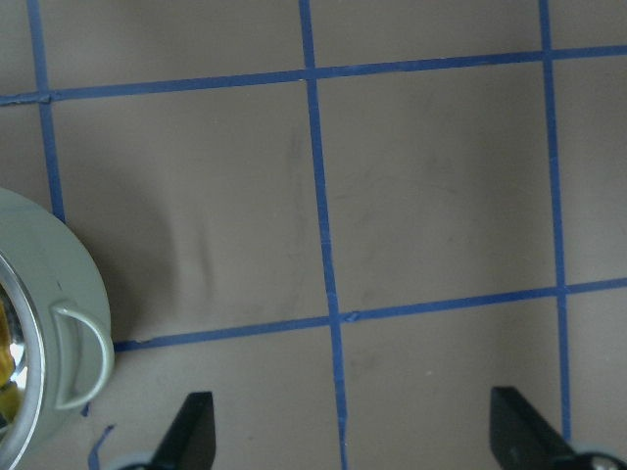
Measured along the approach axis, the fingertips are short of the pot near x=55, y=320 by 14.4 cm.
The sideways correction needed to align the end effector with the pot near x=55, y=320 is 18.8 cm to the left.
